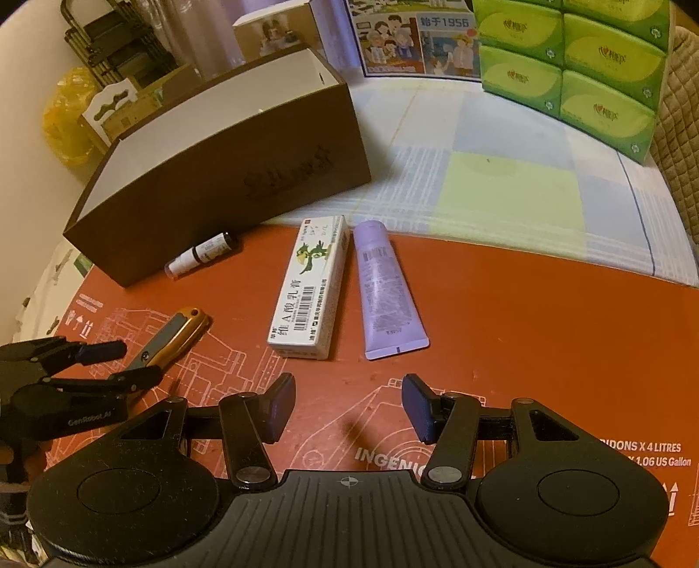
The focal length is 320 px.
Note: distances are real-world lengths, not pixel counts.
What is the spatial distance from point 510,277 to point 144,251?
37.1 centimetres

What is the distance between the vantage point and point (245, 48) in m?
0.393

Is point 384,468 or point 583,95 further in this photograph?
point 583,95

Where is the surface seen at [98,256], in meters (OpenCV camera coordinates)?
(-0.293, -0.054, 0.298)

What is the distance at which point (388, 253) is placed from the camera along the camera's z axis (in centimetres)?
25.2

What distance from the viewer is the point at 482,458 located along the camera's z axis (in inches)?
6.61

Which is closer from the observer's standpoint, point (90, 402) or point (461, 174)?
point (90, 402)

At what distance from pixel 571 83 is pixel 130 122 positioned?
1.370 m

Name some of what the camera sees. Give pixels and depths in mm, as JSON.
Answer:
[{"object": "purple tube", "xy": [385, 288], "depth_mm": 242}, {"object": "white medicine box", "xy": [310, 288], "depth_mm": 247}, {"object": "milk carton box", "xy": [406, 39], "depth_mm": 397}]

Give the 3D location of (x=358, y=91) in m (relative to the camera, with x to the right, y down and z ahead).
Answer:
(0.016, -0.355, 0.468)

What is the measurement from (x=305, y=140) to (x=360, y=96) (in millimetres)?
269

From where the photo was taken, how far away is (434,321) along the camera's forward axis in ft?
0.775

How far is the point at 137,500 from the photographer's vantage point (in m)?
0.043

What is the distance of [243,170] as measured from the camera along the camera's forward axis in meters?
0.278

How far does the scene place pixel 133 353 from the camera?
291 mm

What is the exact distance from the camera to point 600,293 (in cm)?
20.8

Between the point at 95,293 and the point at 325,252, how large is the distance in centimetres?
36.3

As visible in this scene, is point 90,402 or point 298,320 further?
point 298,320
